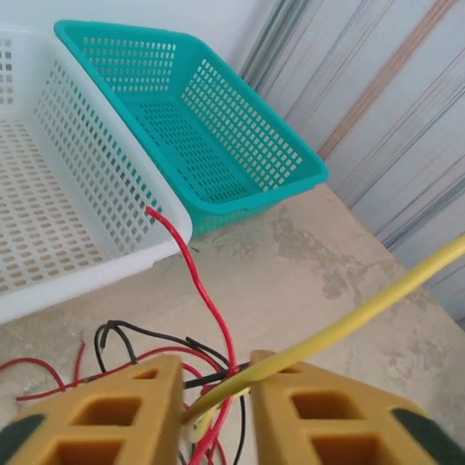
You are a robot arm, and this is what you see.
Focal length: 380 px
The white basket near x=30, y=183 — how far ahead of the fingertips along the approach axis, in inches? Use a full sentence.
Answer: The fingertips would come level with the white basket near x=30, y=183 after a forward move of 13.1 in.
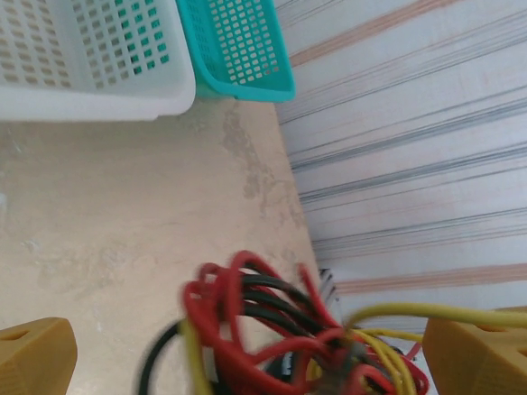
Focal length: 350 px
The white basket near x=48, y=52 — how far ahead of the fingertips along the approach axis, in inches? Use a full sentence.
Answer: The fingertips would come level with the white basket near x=48, y=52 after a forward move of 10.1 in.
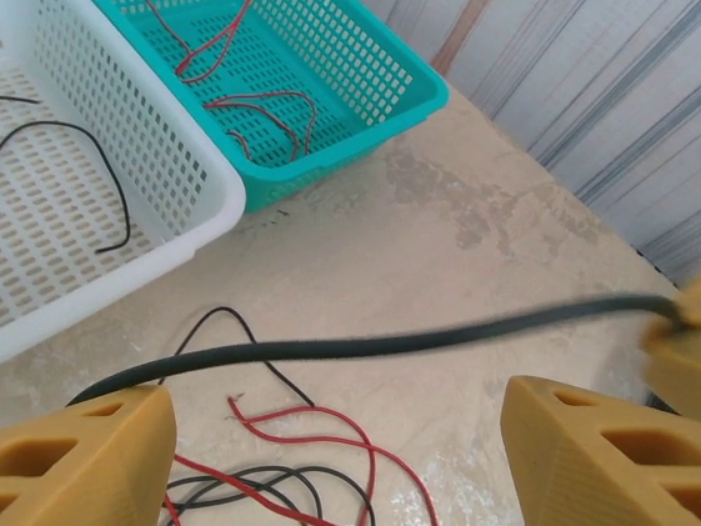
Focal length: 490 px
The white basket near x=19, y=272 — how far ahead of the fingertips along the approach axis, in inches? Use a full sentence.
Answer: The fingertips would come level with the white basket near x=19, y=272 after a forward move of 9.3 in.
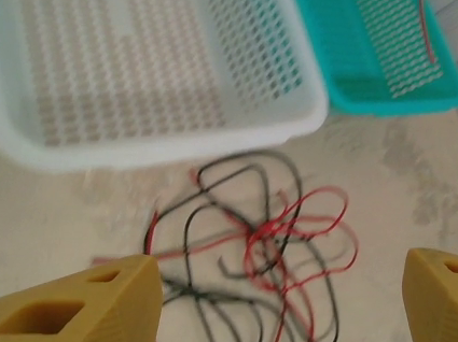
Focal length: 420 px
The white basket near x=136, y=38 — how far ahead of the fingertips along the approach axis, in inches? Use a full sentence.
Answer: The fingertips would come level with the white basket near x=136, y=38 after a forward move of 13.0 in.
